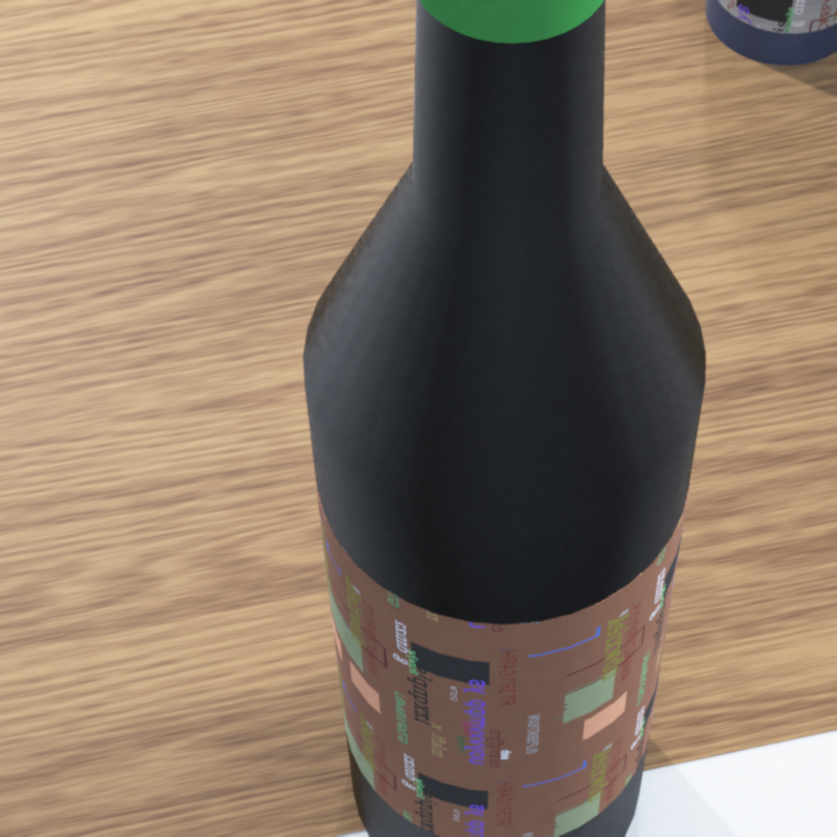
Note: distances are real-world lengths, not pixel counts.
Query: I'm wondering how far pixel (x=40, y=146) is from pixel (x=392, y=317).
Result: 34 centimeters.
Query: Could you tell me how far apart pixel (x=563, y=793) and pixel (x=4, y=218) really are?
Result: 29 centimeters.
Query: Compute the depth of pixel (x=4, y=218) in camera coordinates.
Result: 65 centimeters.
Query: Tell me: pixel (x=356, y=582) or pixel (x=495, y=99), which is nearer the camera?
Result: Pixel (x=495, y=99).
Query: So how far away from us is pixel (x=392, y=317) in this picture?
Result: 36 centimeters.
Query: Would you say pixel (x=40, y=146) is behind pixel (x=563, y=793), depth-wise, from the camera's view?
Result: Yes.
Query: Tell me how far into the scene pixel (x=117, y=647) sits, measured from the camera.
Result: 57 centimeters.
